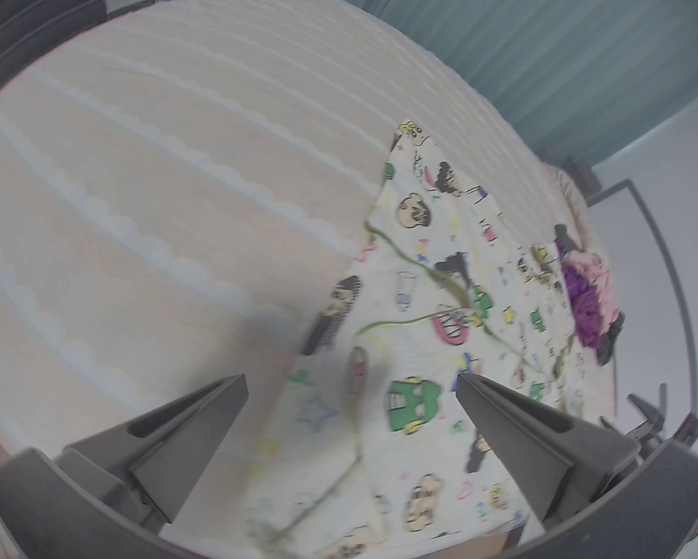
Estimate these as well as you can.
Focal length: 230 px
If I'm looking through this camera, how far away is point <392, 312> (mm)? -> That's 181 mm.
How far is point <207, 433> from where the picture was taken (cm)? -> 6.5 cm or so.
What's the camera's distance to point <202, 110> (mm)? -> It's roughly 158 mm from the lens.
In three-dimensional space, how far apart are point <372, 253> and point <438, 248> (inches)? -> About 3.2 in.
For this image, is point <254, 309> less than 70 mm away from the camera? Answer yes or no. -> no
